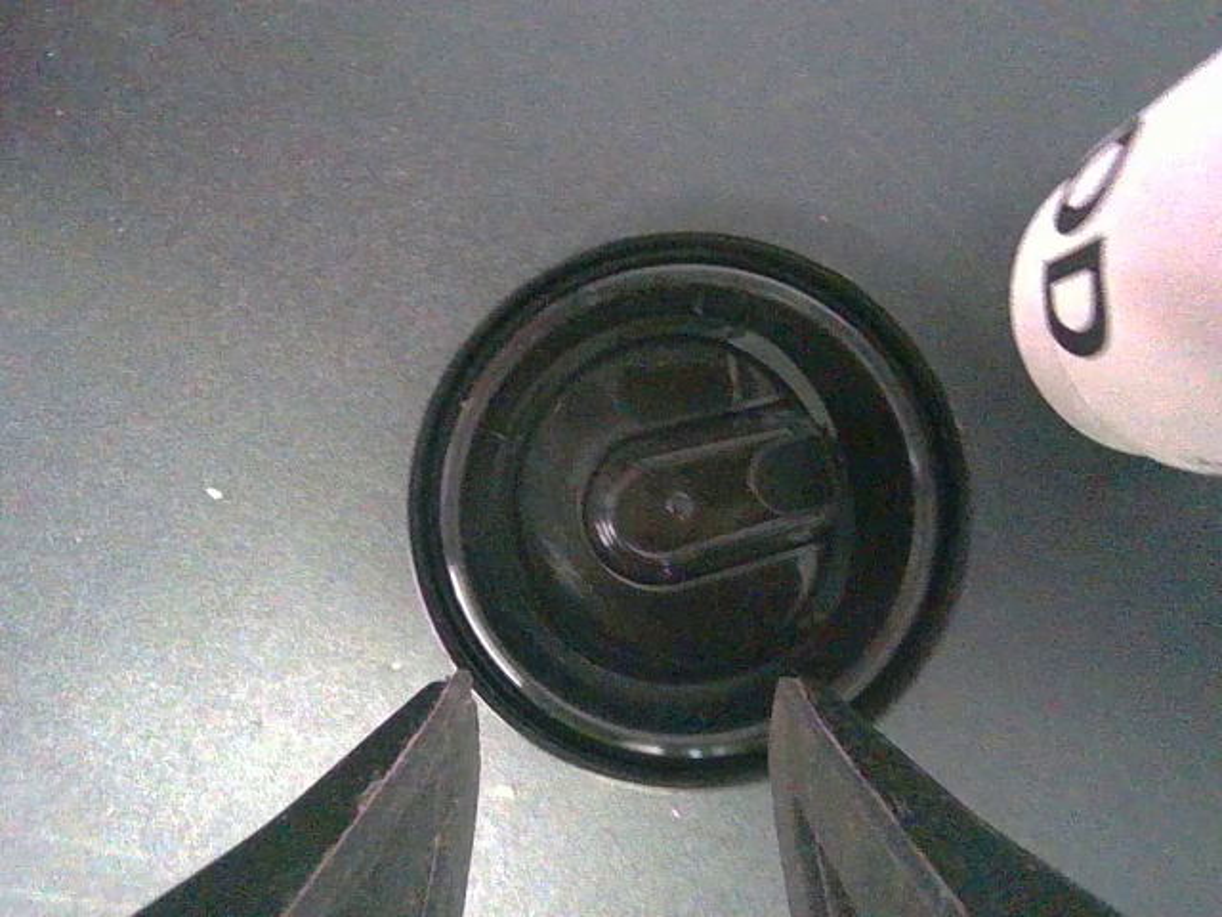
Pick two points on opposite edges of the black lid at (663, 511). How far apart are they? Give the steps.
Physical span: about 8.9 cm
Edge pixels: (451, 654), (909, 346)
Span in the image = sqrt((909 - 451)^2 + (654 - 346)^2) = 552 px
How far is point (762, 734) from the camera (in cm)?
12.0
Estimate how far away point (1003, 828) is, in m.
0.143
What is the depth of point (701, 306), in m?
0.127
